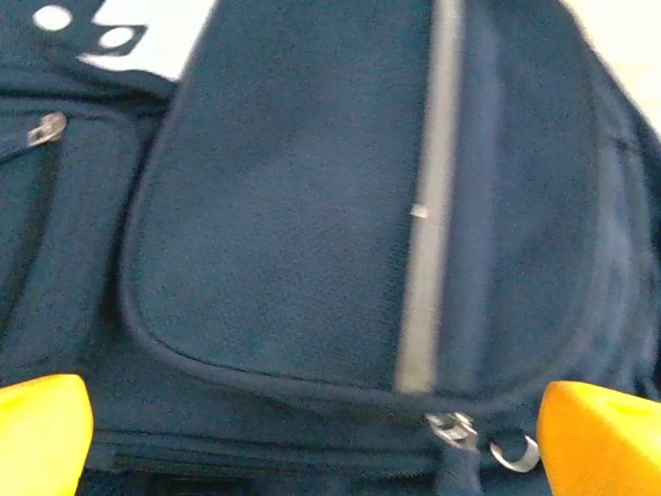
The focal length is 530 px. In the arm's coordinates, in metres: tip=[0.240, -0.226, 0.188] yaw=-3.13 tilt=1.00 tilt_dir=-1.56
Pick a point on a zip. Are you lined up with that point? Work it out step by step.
Zip: pixel (449, 431)
Spot straight below the gripper: (312, 463)
Offset right in the image ~ 0.042 m
Offset up in the image ~ 0.008 m
Image right, in the arm's axes = (cos(yaw), sin(yaw)) = (cos(-3.13), sin(-3.13)) = (-1.000, -0.012)
Image up, in the arm's axes = (-sin(yaw), cos(yaw)) = (0.012, -1.000)
Move = offset right * image right + offset up * image up = 0.042 * (-1.000, -0.012) + 0.008 * (0.012, -1.000) = (-0.042, -0.009) m
New position = tip + move = (0.240, -0.226) + (-0.042, -0.009) = (0.198, -0.235) m
Length of the move = sqrt((-0.042)**2 + (-0.009)**2) = 0.043 m
Lined up (within 0.02 m)? 0.043 >= 0.02, so no
